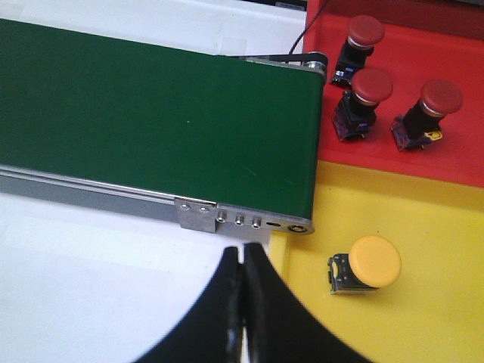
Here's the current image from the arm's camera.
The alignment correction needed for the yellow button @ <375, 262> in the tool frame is 9.4 centimeters right and 8.5 centimeters down.
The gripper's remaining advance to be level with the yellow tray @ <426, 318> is 16.6 centimeters.
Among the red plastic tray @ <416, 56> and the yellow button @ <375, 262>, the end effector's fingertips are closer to the yellow button.
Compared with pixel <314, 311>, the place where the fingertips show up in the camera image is higher.
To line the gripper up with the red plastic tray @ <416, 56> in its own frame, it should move 21.3 centimeters right and 4.3 centimeters up.
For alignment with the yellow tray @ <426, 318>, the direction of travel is right.
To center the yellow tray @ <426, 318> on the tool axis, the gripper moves 15.9 centimeters right and 16.3 centimeters down.
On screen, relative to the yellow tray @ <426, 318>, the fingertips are higher.
